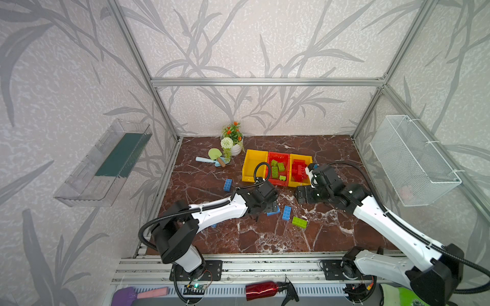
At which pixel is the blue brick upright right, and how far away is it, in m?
(285, 216), 0.881 m
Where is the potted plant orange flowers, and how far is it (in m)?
(232, 140), 1.008 m
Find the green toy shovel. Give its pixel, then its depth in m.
(214, 154), 1.135 m
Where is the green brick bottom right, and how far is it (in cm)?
(297, 221), 86.6 cm
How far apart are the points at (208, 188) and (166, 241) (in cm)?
55.4
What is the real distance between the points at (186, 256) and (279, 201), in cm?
51.4
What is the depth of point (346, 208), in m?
0.53
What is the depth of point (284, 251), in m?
0.80
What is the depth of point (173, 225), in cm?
48.2
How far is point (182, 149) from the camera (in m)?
1.18
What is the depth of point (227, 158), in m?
1.01
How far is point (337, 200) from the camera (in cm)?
53.8
